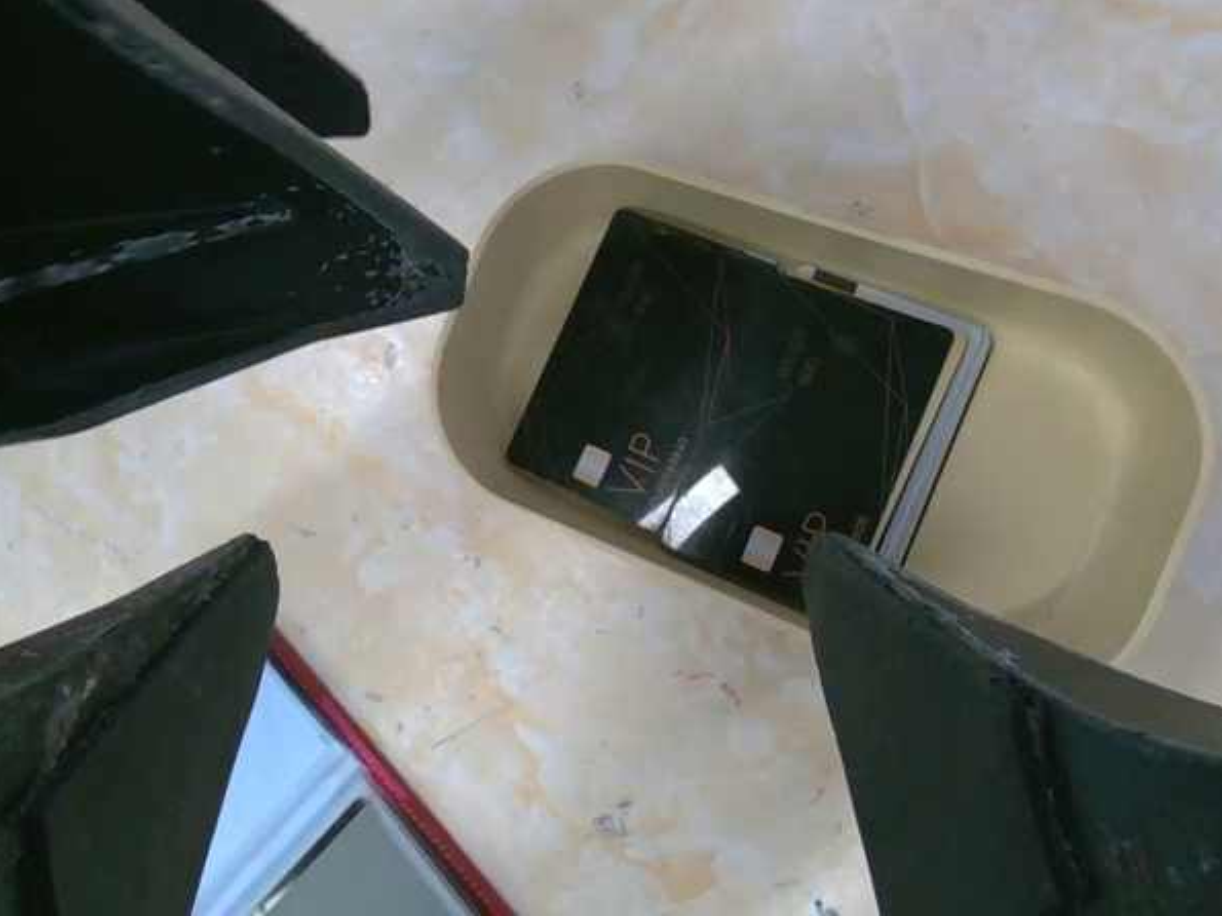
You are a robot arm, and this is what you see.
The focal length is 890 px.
Operator: From this photo, how wide is the black credit card seen at (x=728, y=407) (millimeters)?
Robot: 105 mm
Operator: The black credit card seen at (x=728, y=407) — depth (millimeters)?
Robot: 255 mm
Operator: Camera distance of the tray seen at (x=1054, y=526) (millimeters)?
Robot: 239 mm
Operator: The black credit card seen at (x=728, y=407) from the tray seen at (x=1054, y=526), distance (millimeters)?
Robot: 93 mm
